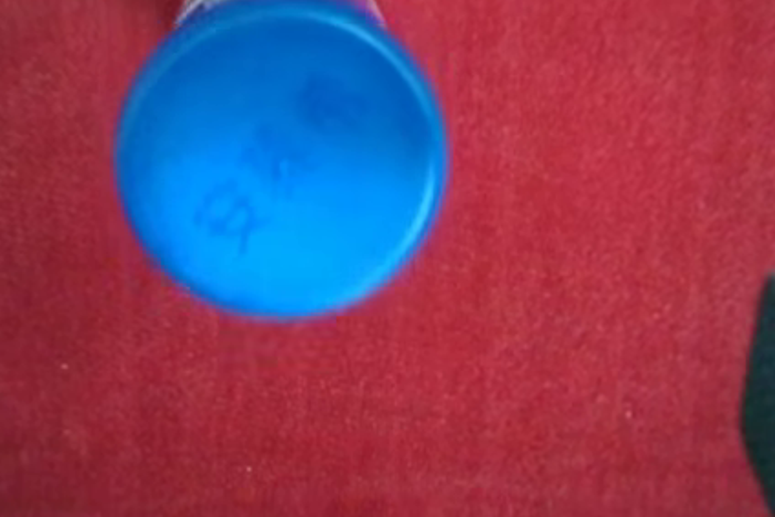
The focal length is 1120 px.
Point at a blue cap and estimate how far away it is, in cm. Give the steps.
Pixel: (278, 159)
Endpoints: (167, 40), (398, 272)
Size in the image = √((398 − 167)² + (272 − 40)²) = 327 px
Physical size ≈ 4.9 cm
Depth = focal length × physical size / size in the image = 1120 × 4.9 / 327 = 16.8 cm
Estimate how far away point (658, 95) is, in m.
0.36
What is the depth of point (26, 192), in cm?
35.3
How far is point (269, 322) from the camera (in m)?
0.37
